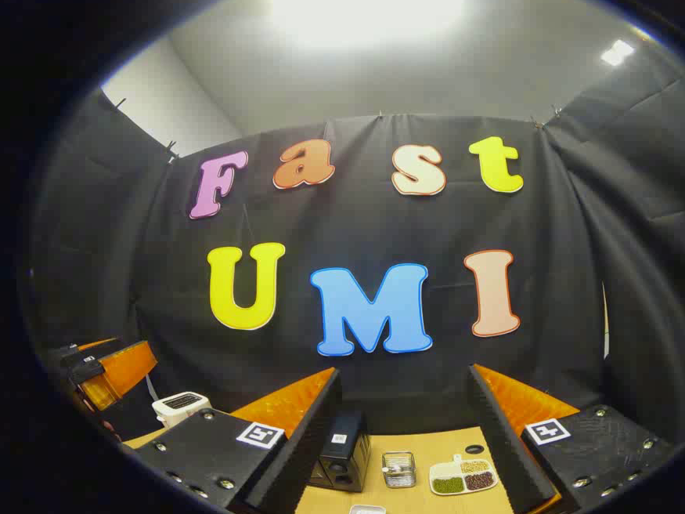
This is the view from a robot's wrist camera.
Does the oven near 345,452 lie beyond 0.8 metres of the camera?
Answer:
No.
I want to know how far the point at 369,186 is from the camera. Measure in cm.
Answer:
84.7 centimetres.
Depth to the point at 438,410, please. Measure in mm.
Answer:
619 millimetres.
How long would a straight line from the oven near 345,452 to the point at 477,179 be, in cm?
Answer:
100.8 centimetres.
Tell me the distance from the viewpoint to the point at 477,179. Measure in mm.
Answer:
776 millimetres.
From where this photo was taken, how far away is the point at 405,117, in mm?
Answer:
924 millimetres.
